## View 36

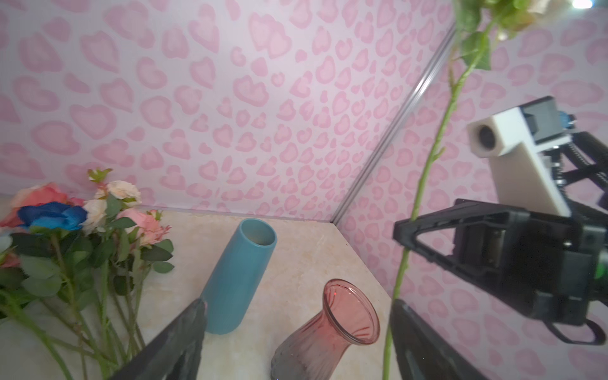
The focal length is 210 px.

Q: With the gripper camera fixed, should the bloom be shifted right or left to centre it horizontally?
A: right
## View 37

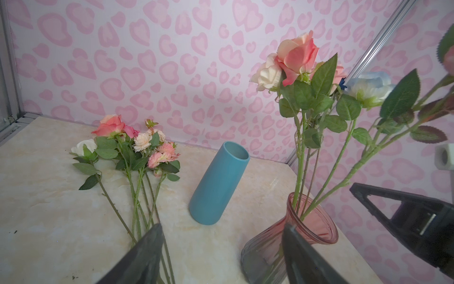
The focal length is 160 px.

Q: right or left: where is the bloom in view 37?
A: left
